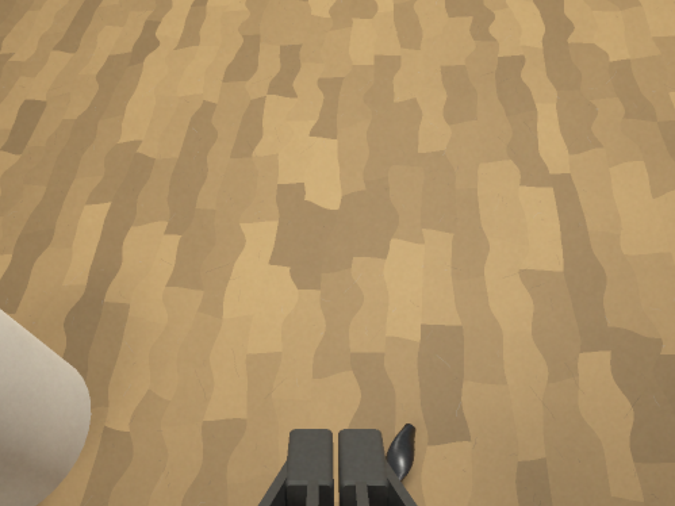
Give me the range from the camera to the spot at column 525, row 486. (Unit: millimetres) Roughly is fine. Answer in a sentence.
Its depth is about 246 mm.
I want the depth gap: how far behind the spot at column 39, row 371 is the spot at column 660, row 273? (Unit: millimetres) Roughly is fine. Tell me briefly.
by 60 mm
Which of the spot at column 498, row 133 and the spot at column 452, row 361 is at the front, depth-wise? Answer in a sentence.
I'd say the spot at column 452, row 361.
